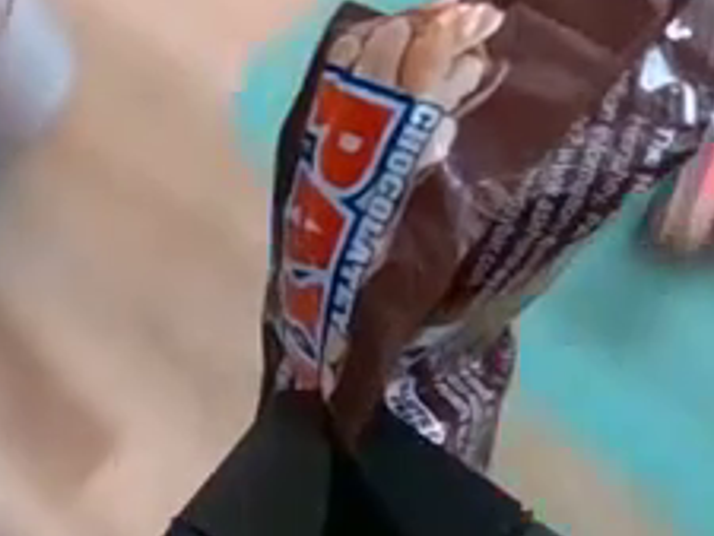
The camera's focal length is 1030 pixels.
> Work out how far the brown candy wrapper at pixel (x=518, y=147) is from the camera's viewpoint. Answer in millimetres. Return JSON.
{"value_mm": 99}
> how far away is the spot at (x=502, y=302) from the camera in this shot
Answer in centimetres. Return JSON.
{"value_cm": 10.7}
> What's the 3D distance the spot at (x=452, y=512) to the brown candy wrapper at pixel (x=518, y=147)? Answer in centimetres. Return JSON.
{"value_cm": 3.7}
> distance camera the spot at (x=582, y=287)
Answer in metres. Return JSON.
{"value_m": 0.387}
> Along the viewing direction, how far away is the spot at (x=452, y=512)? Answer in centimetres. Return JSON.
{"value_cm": 7.7}
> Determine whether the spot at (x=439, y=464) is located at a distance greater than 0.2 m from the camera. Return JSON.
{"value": false}
